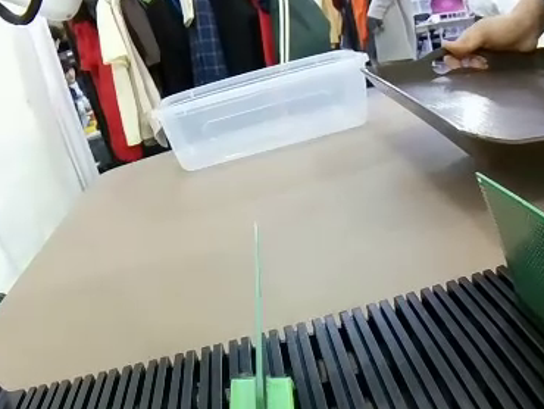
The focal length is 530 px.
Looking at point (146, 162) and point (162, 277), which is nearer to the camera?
point (162, 277)

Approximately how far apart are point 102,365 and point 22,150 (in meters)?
1.739

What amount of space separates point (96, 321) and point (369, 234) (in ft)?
0.760

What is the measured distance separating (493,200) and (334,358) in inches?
4.27

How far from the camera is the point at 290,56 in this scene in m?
1.842

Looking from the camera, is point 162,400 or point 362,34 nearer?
point 162,400

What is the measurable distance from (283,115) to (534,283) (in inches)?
22.36

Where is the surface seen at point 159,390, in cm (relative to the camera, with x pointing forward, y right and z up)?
(25.7, -5.8, -9.5)

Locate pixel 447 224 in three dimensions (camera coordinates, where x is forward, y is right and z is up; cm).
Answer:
(40.8, 14.0, -1.4)

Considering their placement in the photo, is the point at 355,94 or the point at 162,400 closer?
the point at 162,400

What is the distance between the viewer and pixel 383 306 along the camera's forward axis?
0.922 feet

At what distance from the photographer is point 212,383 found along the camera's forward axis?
0.831 ft

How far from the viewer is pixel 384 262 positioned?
373 mm

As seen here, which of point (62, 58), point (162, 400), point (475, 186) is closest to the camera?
point (162, 400)

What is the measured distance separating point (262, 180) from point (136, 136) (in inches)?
58.81

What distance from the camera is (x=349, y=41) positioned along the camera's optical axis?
3.513 m

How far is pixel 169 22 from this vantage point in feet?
6.224

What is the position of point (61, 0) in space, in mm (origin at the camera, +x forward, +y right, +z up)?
(842, -366, 369)

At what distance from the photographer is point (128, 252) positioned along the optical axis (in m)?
0.534

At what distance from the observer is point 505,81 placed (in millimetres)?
598

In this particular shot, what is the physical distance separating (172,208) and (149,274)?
18.3 cm

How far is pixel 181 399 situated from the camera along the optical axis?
0.246 m

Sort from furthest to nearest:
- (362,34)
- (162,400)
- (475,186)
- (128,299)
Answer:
(362,34)
(475,186)
(128,299)
(162,400)
